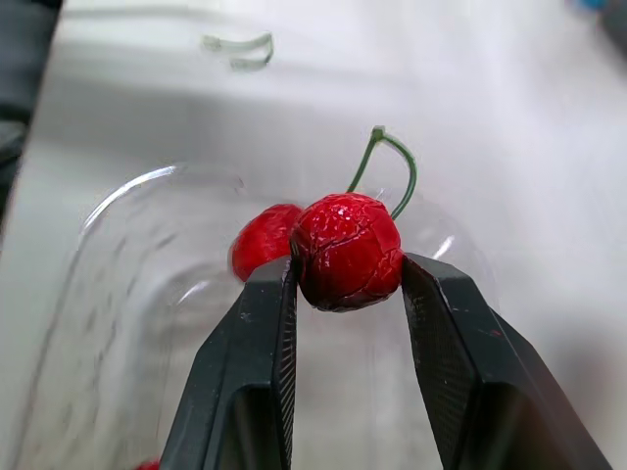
Give me the depth of pixel (294, 76).
[a] 17.7 centimeters [b] 27.7 centimeters
Answer:
[b] 27.7 centimeters
please estimate depth for pixel (390, 442)
[a] 12.5 centimeters [b] 19.4 centimeters
Answer:
[b] 19.4 centimeters
Identify the one closer to the camera: pixel (258, 251) or pixel (267, 326).
[a] pixel (267, 326) [b] pixel (258, 251)
Answer:
[a] pixel (267, 326)
Which would the camera see as farther away: pixel (164, 86) or pixel (365, 365)?
[a] pixel (365, 365) [b] pixel (164, 86)
Answer:
[b] pixel (164, 86)
how far away is pixel (390, 442) from pixel (37, 111)
[a] 224.1 centimeters [b] 111.0 centimeters [c] 27.3 centimeters [d] 55.0 centimeters
Answer:
[c] 27.3 centimeters
Tell me the distance between the camera and pixel (37, 111).
[a] 39.6 centimeters [b] 22.3 centimeters
Answer:
[b] 22.3 centimeters
